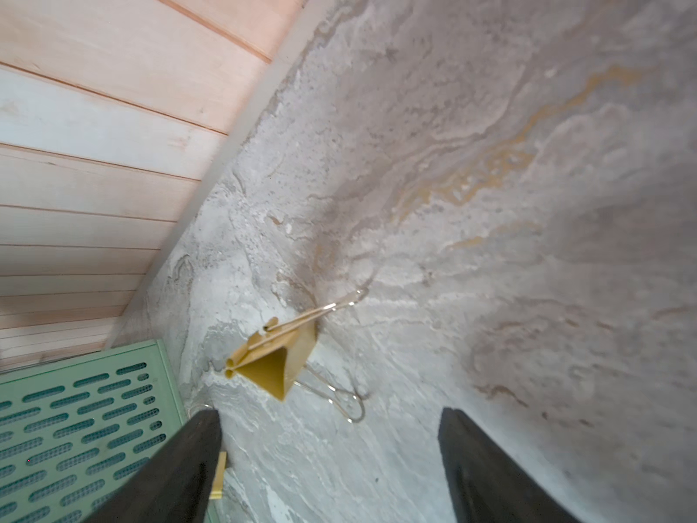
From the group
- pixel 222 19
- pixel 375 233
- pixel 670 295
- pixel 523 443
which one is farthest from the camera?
pixel 222 19

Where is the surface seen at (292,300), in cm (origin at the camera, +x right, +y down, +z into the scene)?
(-3.3, 2.1, 16.8)

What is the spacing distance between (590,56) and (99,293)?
552 mm

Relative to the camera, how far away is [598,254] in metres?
0.08

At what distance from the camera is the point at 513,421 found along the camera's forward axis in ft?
0.33

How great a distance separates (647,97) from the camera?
7.6 centimetres

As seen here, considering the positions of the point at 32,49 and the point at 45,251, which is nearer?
the point at 32,49

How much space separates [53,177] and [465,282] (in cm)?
30.3

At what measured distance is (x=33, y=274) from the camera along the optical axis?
31.9 cm

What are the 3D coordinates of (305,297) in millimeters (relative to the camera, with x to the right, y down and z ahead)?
(-25, 18, 161)

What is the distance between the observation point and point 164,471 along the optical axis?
2.46 inches

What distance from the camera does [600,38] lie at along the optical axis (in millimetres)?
81

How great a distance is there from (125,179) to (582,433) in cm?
32.4

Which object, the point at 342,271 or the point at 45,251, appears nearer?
the point at 342,271

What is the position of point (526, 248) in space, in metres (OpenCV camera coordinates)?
(0.055, -0.004, 0.094)

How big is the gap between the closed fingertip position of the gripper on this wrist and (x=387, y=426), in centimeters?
4.6

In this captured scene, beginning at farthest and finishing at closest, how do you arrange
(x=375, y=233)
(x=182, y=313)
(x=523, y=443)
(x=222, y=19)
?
(x=182, y=313)
(x=222, y=19)
(x=375, y=233)
(x=523, y=443)

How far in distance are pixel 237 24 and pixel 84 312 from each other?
502 millimetres

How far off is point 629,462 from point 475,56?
0.12 metres

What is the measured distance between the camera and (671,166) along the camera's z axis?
7.5cm

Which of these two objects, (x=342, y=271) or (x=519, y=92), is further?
(x=342, y=271)

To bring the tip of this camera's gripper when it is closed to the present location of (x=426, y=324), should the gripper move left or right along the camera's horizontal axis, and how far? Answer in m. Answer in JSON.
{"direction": "right", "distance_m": 0.035}

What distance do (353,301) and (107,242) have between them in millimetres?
326

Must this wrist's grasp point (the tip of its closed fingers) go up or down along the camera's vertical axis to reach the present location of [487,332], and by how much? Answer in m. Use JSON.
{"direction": "up", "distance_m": 0.027}

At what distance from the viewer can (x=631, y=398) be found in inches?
3.22

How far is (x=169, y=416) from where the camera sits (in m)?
0.28

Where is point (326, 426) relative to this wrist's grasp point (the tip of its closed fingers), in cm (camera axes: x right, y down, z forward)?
(-0.7, 3.2, 6.0)
